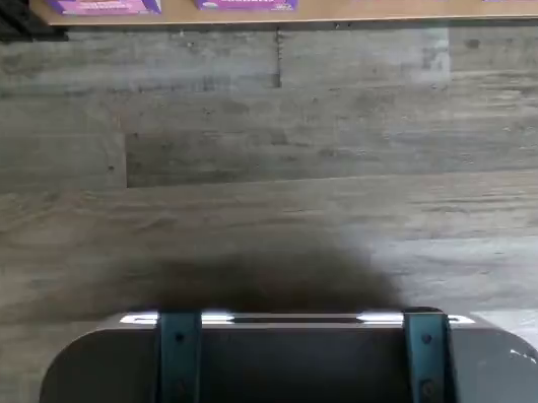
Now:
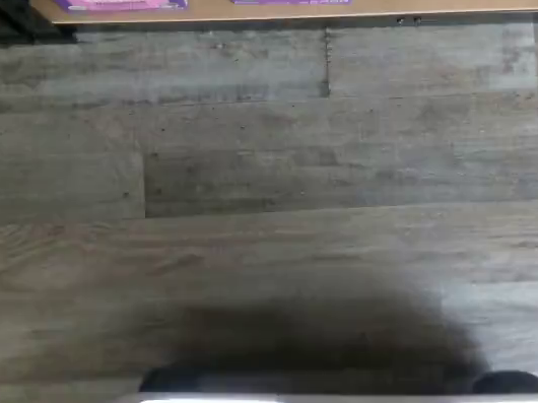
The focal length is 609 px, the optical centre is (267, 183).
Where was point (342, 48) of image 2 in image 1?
[291, 47]
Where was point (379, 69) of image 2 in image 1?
[321, 65]
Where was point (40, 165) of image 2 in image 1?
[37, 144]
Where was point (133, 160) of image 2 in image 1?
[116, 140]
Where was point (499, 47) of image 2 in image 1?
[420, 48]
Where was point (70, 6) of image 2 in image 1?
[64, 11]
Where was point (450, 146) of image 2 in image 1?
[379, 129]
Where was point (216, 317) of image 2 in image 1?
[186, 269]
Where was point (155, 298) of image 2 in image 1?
[135, 254]
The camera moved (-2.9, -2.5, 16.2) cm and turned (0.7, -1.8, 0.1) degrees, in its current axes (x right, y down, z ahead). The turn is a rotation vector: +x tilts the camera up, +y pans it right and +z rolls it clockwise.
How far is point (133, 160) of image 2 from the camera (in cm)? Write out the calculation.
In image 1: (116, 140)
Lens distortion: small
Corrected for the turn = (116, 140) rotated by (-0.7, 1.8, -0.1) degrees = (136, 148)
Shift in y = 148 - 160 = -12 px
Pixels from centre = 148 - 183 = -35 px
Depth = (focal length × move down - pixels from centre × move ahead) / shift = (609 × (-2.5) - (-35) × 16.2) / (-12) = (-1522.5 - (-567)) / (-12) = -955.5 / (-12) = 79.6 cm
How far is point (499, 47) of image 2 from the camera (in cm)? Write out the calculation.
In image 1: (420, 48)
Lens distortion: small
Corrected for the turn = (420, 48) rotated by (-0.7, 1.8, -0.1) degrees = (440, 54)
Shift in x = 440 - 499 = -59 px
Pixels from centre = 440 - 267 = 173 px
Depth = (focal length × move right - pixels from centre × move ahead) / shift = (609 × (-2.9) - 173 × 16.2) / (-59) = (-1766.1 - 2802.6) / (-59) = -4568.7 / (-59) = 77.4 cm
